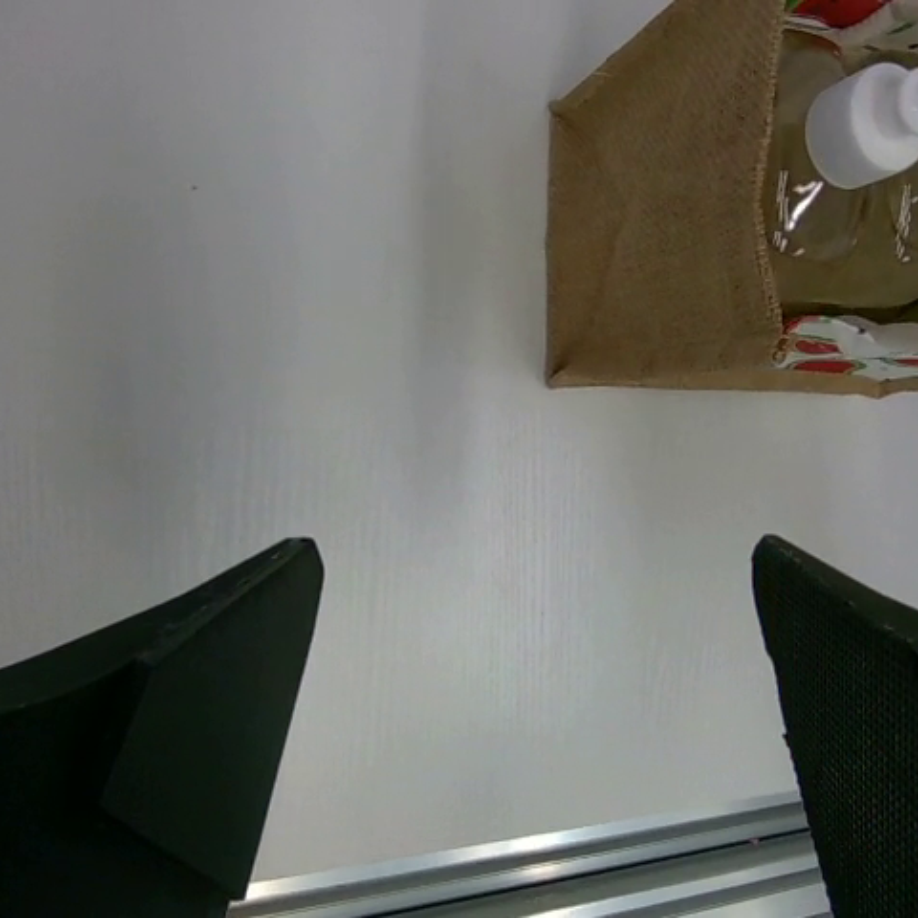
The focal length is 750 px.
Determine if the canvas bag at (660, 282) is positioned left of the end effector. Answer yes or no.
No.
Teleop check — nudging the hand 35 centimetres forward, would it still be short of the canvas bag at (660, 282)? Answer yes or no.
No.
